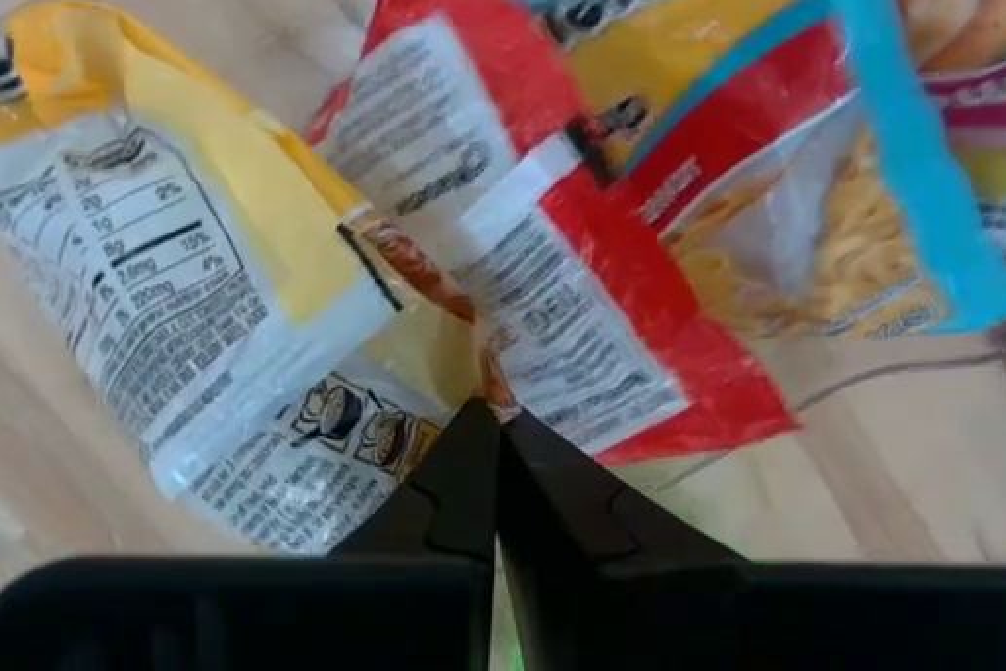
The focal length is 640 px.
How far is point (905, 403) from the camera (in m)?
0.264
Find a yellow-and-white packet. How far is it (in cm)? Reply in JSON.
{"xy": [163, 259], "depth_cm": 10.9}
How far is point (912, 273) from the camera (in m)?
0.132
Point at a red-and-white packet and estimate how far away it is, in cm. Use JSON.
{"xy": [555, 259], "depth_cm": 12.1}
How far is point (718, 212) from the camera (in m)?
0.135
